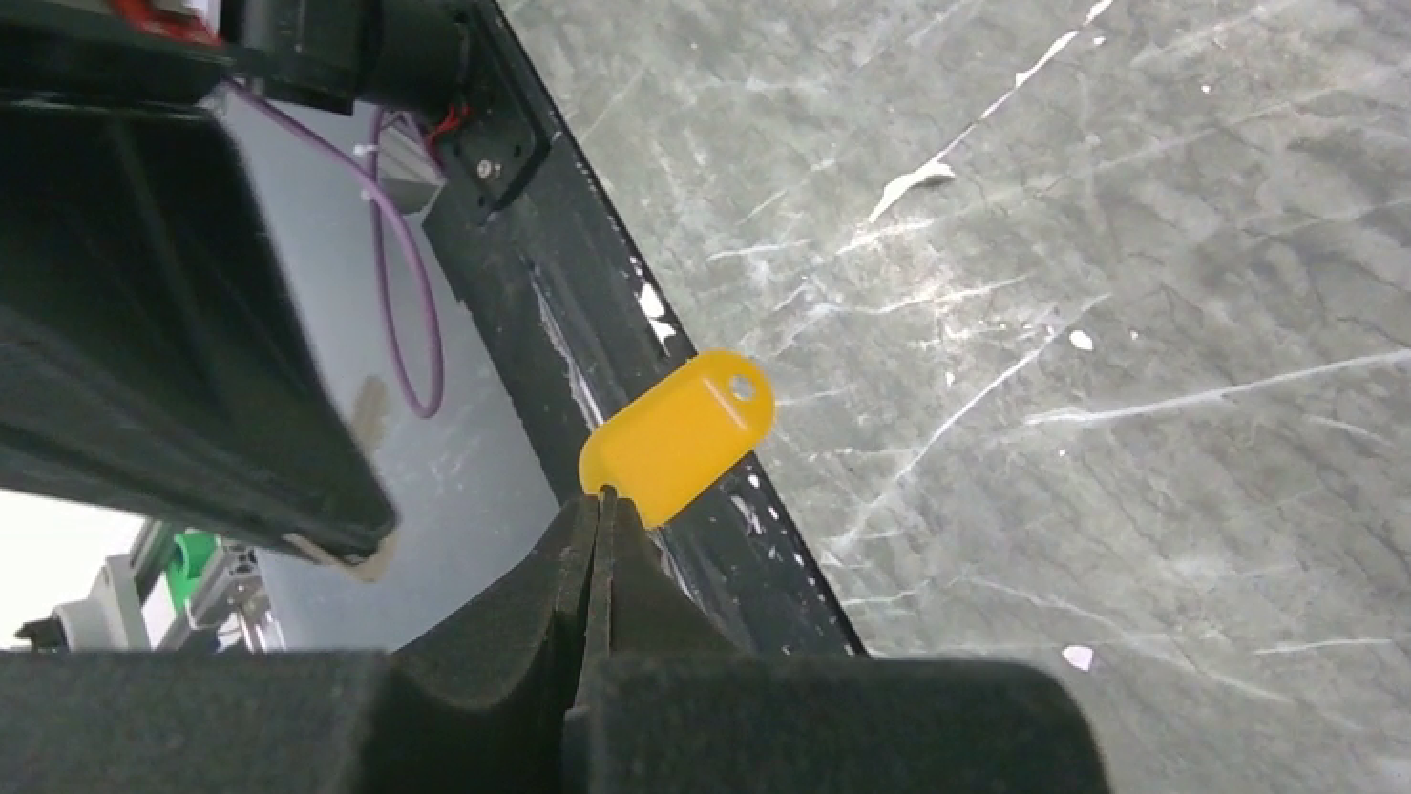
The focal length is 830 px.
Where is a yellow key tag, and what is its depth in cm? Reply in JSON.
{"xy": [688, 428], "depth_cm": 16.1}
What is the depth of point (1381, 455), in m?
0.22
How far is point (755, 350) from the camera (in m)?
0.36
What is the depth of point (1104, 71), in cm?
26.5
